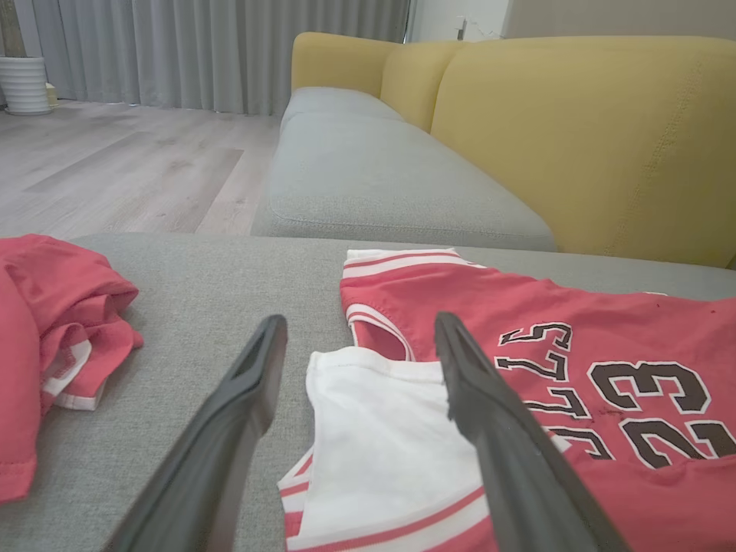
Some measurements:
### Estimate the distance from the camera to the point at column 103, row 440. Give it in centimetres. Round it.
Approximately 20 centimetres

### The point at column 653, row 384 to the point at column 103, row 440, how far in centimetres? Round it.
Approximately 36 centimetres

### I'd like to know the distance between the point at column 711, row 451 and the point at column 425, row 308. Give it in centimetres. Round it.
Approximately 21 centimetres

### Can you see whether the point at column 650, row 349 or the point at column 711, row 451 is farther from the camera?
The point at column 650, row 349

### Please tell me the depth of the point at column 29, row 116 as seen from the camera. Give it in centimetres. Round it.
Approximately 249 centimetres

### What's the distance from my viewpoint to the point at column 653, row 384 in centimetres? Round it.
Approximately 27 centimetres

